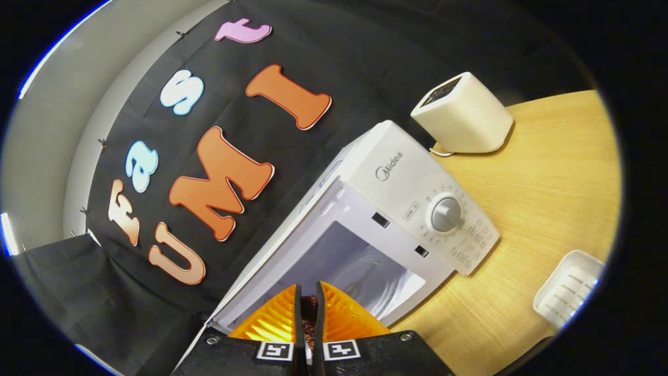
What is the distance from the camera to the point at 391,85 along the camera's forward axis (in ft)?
2.104

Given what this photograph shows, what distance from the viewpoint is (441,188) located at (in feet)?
0.634

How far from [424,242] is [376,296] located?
176 mm

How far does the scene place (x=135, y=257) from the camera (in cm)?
59.6

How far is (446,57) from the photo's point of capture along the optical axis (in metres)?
0.592

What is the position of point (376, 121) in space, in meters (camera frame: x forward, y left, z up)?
(0.653, -0.144, 0.247)

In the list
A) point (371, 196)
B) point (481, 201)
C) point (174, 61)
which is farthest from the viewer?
point (174, 61)

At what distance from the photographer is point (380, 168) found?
186 mm

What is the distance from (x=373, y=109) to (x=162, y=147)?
824 mm

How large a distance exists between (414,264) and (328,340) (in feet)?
0.648

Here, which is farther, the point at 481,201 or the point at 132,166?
the point at 132,166

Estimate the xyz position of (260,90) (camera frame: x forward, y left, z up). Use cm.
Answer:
(61.9, 24.0, 38.6)

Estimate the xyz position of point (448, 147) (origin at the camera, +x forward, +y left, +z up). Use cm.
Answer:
(47.1, -29.4, 11.5)

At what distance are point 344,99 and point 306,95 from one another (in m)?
0.126

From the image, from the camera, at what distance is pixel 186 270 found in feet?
2.179

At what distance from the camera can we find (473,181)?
0.369 m

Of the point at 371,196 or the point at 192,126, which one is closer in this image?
the point at 371,196

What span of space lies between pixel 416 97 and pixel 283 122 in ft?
1.568

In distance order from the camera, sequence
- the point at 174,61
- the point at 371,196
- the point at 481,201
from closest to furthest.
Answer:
the point at 371,196 → the point at 481,201 → the point at 174,61

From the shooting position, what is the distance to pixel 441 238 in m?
0.200

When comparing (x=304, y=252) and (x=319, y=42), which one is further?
(x=319, y=42)

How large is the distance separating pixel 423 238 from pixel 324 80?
25.52 inches

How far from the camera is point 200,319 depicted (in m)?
0.648
